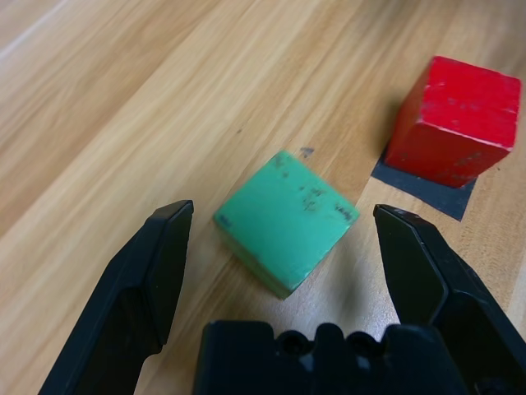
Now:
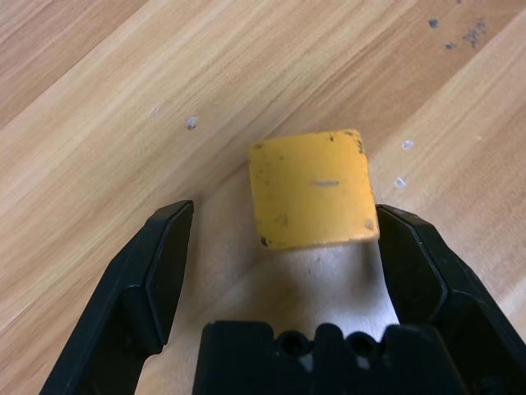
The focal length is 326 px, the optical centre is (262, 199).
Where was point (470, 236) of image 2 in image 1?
out of view
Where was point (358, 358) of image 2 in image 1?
on the gripper
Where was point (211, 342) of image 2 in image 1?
on the gripper
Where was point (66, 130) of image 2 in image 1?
out of view
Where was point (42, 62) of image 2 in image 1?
out of view
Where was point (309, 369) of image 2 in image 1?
on the gripper
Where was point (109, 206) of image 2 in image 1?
out of view
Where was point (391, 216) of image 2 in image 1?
on the gripper
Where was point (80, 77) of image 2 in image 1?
out of view
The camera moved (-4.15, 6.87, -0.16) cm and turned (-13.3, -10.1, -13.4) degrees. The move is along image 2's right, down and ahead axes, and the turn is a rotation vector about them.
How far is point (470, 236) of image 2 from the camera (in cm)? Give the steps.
Match in image 1: out of view, so can't triangulate
Estimated depth ≈ 14.0 cm
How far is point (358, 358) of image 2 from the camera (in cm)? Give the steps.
Match in image 1: it moves with the camera, so can't triangulate
Estimated depth ≈ 5.9 cm
